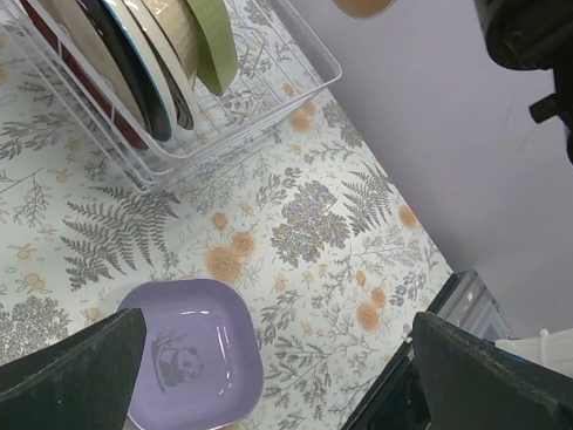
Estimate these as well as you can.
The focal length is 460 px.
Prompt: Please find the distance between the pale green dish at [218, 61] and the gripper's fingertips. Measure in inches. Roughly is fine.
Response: ~14 inches

